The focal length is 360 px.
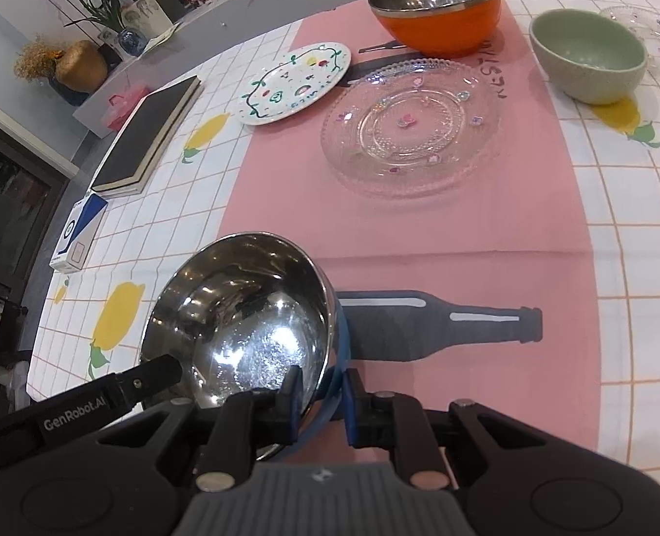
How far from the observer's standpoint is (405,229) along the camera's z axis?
0.24 metres

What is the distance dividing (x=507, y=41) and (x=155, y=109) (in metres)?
0.51

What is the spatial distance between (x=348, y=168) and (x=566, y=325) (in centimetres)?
19.9

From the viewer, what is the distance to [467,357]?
0.19 m

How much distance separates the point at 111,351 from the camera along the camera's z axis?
0.33m

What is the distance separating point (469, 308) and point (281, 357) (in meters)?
0.11

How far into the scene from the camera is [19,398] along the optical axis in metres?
1.03

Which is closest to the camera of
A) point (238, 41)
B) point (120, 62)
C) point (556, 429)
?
point (556, 429)

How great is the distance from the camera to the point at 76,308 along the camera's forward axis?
1.341 ft

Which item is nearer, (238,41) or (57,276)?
(57,276)

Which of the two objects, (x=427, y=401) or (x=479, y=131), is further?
(x=479, y=131)

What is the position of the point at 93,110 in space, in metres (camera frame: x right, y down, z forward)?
(-1.480, -1.024, 1.803)

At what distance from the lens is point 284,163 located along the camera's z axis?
326 millimetres

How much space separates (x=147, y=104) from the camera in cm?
53.8

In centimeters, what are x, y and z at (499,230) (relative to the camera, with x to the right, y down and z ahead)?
(10.6, -2.5, 21.1)

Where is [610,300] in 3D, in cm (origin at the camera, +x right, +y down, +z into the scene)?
(15.9, 1.6, 16.2)

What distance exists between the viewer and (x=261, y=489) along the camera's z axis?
0.05 metres

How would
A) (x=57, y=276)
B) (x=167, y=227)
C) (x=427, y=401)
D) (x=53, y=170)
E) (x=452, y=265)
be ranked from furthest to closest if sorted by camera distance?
(x=53, y=170) > (x=57, y=276) > (x=167, y=227) > (x=452, y=265) > (x=427, y=401)

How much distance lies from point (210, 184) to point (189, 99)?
231 millimetres

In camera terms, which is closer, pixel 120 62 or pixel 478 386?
pixel 478 386

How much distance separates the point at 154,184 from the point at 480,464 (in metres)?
0.48

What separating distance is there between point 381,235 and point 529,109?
161mm

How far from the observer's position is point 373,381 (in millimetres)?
206
